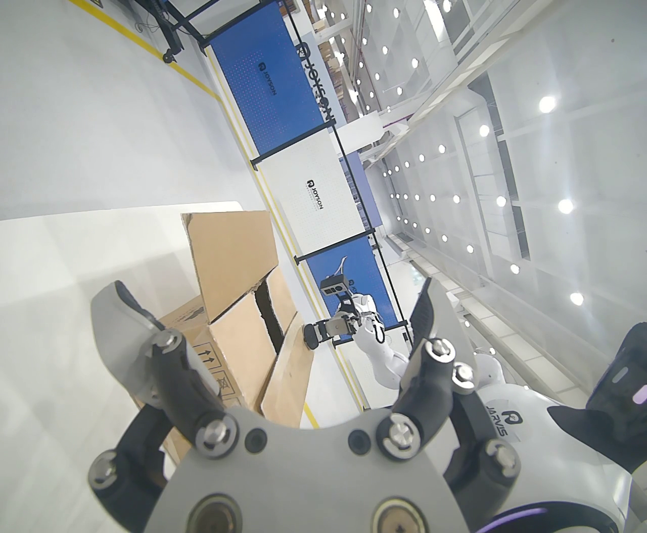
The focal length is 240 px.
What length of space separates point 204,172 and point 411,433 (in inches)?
90.89

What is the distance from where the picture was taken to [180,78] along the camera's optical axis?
209.2cm

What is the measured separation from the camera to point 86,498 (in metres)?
0.218

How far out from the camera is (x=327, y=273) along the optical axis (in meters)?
3.366

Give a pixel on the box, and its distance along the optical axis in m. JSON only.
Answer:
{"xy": [232, 263], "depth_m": 0.326}

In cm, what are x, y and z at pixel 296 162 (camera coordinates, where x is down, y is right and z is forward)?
(-135.0, -15.6, 300.1)

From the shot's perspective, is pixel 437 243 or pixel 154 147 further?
pixel 437 243

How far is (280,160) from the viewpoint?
119.39 inches

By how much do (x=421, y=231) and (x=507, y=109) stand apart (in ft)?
12.855

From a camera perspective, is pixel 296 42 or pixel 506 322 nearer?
pixel 296 42

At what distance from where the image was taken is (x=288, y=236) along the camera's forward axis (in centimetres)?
328.7

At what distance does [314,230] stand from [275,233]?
50.4cm

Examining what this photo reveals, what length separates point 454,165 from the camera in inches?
230.25

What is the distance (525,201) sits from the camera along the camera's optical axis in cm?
450.6

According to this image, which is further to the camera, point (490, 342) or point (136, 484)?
point (490, 342)

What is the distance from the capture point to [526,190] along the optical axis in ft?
14.391

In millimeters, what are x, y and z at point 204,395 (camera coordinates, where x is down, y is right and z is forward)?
(37, -31, 70)

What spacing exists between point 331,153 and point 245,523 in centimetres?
321.9
